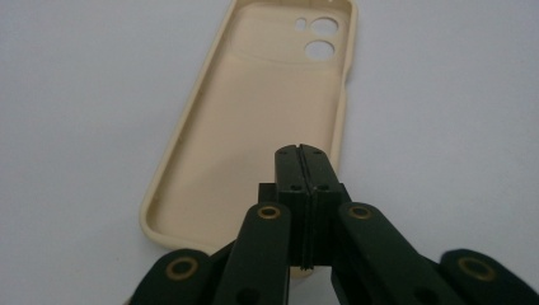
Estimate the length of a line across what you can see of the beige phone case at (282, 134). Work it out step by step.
True span ~ 8.8 cm
Edge pixels: (190, 93), (337, 158)
Apparent span = sqrt((337 - 190)**2 + (158 - 93)**2) = 161 px
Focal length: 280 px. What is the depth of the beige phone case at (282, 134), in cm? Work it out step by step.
Distance from the camera = focal length * true span / apparent span = 280 * 8.8 / 161 = 15.3 cm
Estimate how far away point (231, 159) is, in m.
0.139
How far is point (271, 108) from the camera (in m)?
0.151
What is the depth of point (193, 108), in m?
0.153
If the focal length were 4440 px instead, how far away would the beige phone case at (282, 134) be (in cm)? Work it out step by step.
Distance from the camera = focal length * true span / apparent span = 4440 * 8.8 / 161 = 242.7 cm
